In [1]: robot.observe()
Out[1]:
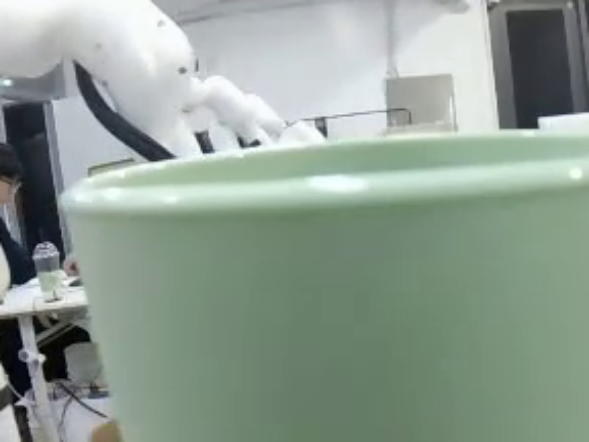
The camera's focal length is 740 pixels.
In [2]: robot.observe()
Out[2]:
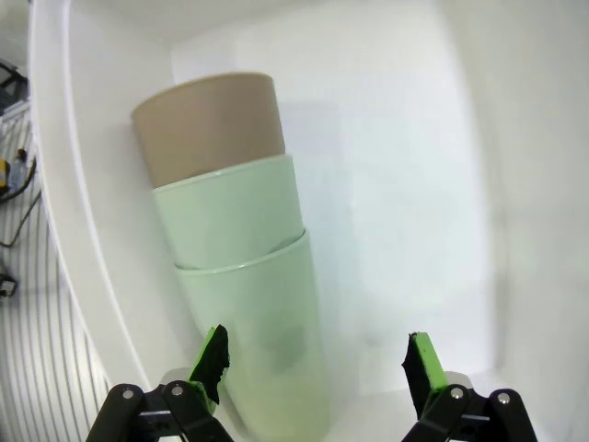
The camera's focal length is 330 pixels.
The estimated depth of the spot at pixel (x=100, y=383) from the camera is 0.44 meters.
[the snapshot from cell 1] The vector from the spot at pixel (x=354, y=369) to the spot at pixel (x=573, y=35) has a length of 6.26 meters.
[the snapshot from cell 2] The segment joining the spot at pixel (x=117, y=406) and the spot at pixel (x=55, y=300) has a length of 0.55 meters.
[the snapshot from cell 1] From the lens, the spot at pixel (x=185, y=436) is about 0.07 meters away.
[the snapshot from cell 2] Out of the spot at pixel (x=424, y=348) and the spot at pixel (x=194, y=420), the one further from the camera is the spot at pixel (x=424, y=348).
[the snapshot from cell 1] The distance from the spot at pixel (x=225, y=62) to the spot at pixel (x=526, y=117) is 2.46 meters.
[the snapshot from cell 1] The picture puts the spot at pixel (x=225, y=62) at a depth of 5.75 meters.
